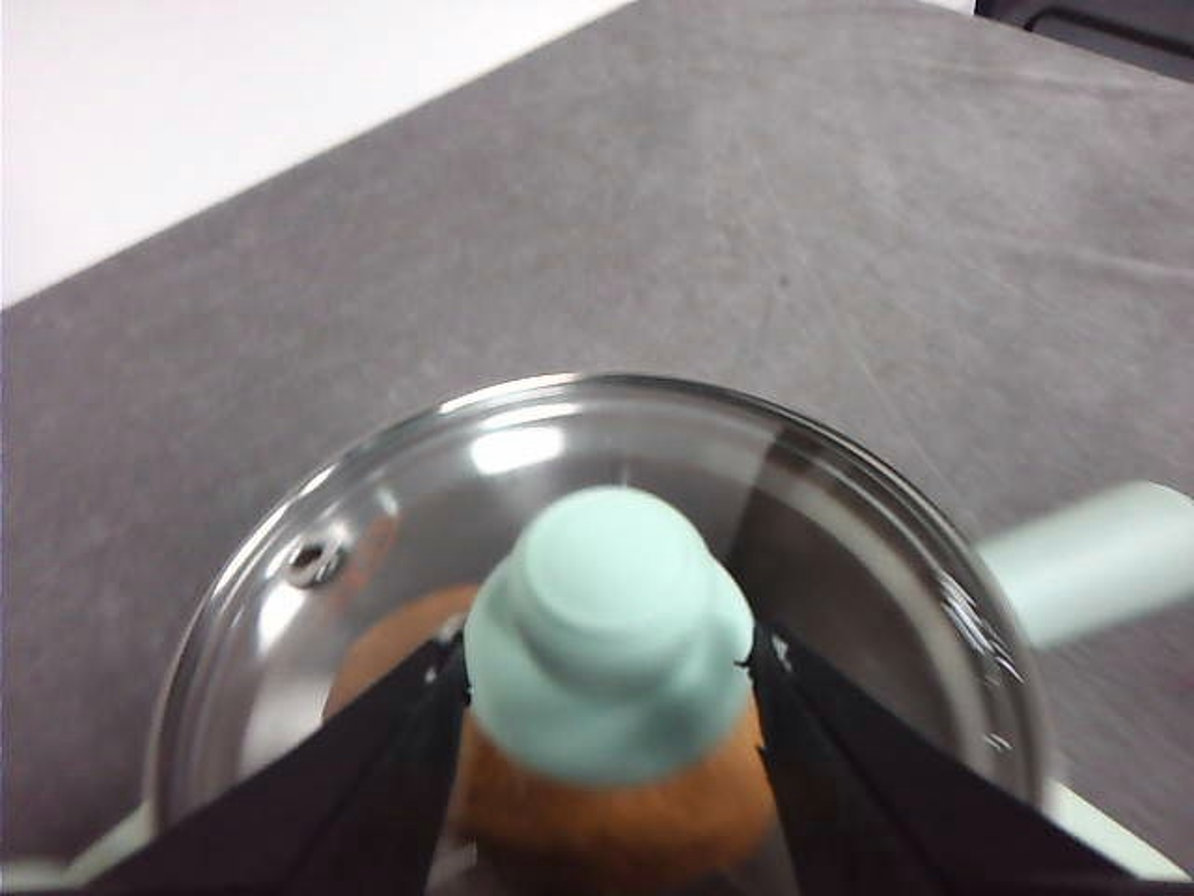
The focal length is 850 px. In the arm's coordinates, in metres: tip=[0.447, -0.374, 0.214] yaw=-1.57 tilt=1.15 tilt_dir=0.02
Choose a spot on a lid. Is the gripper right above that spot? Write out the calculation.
Lid: pixel (834, 551)
Where the gripper would land: (610, 620)
Offset right in the image ≈ 0.050 m
Offset up in the image ≈ 0.049 m
Image right, in the arm's axes = (cos(yaw), sin(yaw)) = (cos(-1.57), sin(-1.57)) = (0.001, -1.000)
Image up, in the arm's axes = (-sin(yaw), cos(yaw)) = (1.000, 0.001)
Move = offset right × image right + offset up × image up = 0.050 × (0.001, -1.000) + 0.049 × (1.000, 0.001) = (0.049, -0.050) m
New position = tip + move = (0.447, -0.374) + (0.049, -0.050) = (0.496, -0.424) m
Length of the move = √(0.049² + (-0.050)²) = 0.070 m
Lined up (within 0.02 m)? 0.070 ≥ 0.02, so no
